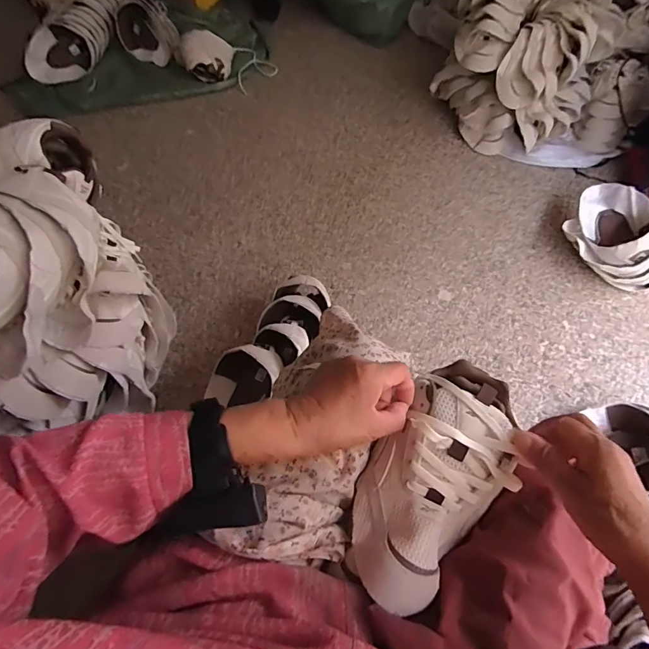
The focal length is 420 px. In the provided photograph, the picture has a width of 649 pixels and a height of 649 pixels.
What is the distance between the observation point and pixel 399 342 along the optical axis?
3.059 feet

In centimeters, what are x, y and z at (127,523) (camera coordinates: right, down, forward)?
(-14.3, 14.5, 31.0)

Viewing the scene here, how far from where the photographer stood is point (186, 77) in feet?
4.58

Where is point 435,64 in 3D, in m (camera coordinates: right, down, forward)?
(0.383, -0.892, 1.416)

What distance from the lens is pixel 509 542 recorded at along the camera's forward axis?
357mm

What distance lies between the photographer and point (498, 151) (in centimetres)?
119.0

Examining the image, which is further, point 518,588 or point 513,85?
point 513,85

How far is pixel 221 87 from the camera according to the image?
1340 mm

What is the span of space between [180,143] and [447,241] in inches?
31.47

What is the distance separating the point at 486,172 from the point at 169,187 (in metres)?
0.89

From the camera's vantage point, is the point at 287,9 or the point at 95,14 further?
the point at 287,9

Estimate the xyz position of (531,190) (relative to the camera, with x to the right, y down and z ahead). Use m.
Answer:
(0.580, -0.375, 1.136)

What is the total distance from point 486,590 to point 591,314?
810 mm

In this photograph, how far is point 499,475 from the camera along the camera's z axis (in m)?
0.36

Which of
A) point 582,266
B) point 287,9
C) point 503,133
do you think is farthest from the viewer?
point 287,9

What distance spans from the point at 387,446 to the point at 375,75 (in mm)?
1393

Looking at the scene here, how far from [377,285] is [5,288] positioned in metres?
0.71

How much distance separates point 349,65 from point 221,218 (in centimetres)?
78.5

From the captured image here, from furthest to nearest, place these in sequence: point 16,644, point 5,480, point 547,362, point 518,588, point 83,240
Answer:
1. point 547,362
2. point 83,240
3. point 518,588
4. point 5,480
5. point 16,644

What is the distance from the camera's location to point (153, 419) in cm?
31.8

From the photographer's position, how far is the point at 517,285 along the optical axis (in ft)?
3.25

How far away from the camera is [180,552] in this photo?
36.3cm

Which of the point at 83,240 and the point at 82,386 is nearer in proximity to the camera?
the point at 83,240
